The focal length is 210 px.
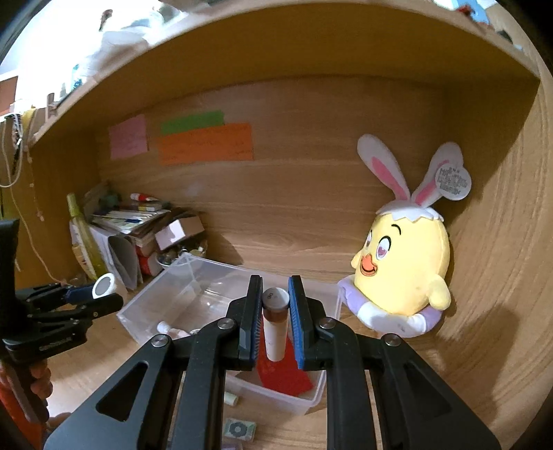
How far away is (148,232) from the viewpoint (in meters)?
0.36

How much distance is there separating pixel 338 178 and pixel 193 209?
0.28 m

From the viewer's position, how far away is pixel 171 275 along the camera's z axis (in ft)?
1.00

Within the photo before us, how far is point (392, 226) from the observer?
0.23m

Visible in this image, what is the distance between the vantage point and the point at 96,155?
412 millimetres

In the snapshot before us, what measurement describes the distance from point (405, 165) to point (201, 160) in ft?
1.15

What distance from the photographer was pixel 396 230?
0.728 ft

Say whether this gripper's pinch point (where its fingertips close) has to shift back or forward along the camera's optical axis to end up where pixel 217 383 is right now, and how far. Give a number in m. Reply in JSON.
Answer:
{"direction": "back", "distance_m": 0.081}

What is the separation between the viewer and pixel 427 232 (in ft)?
0.65

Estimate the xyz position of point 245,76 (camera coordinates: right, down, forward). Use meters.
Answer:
(-0.040, -0.224, 0.253)

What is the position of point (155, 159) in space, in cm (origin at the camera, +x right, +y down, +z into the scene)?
(-24.9, -14.7, 38.5)

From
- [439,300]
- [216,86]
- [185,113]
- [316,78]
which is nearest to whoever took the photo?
[439,300]

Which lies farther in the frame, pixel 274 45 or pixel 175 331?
pixel 175 331

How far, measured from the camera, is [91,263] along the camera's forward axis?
32.3 cm

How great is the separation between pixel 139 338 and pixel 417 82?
1.792ft

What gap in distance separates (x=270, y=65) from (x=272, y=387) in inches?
15.39

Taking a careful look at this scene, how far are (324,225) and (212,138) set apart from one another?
249 mm

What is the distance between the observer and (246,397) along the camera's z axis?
193 millimetres

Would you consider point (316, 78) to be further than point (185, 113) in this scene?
No

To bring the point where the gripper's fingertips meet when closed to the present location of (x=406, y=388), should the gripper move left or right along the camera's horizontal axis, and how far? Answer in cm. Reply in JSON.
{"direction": "right", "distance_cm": 3.8}

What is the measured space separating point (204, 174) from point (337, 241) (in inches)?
10.73

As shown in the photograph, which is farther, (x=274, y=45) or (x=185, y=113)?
(x=185, y=113)

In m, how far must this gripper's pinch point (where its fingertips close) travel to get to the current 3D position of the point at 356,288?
0.17

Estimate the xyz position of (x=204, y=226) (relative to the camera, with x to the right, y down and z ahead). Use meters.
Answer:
(-0.141, -0.006, 0.425)

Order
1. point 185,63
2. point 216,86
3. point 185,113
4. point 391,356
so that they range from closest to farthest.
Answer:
point 391,356 → point 185,63 → point 216,86 → point 185,113

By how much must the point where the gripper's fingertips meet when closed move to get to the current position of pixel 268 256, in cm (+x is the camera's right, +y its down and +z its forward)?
(-1.0, 1.8, 29.1)
